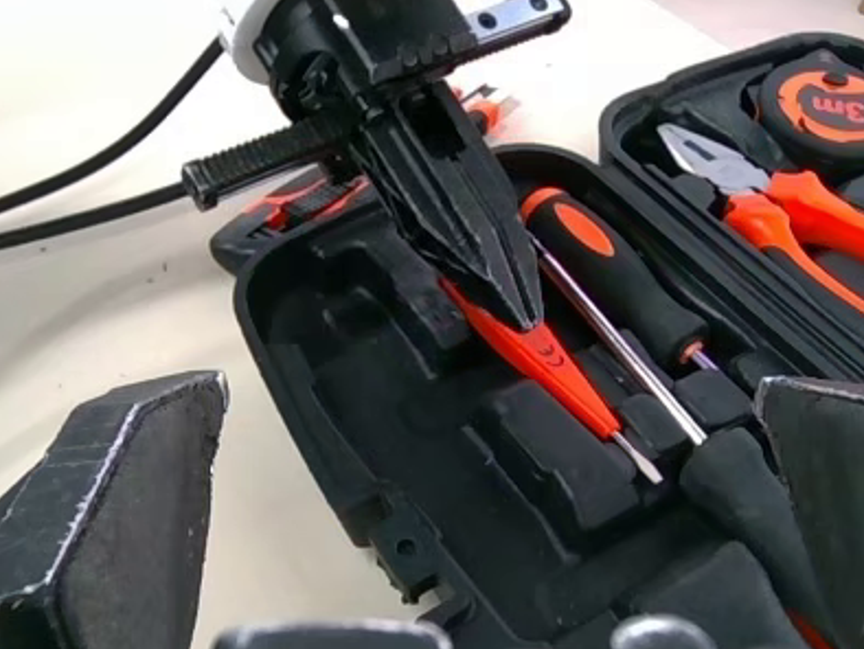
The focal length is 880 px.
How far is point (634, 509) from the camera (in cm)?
23.6
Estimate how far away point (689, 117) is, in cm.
34.0
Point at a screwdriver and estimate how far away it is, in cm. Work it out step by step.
Pixel: (615, 275)
Endpoints: (600, 304), (644, 261)
Size in the image = √((644 - 600)² + (304 - 261)²) = 62 px
True size ≈ 2.1 cm
Depth = focal length × true size / size in the image = 880 × 2.1 / 62 = 29.8 cm
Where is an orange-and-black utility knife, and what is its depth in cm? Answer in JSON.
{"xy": [781, 213], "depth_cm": 29.4}
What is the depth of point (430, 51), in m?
0.232
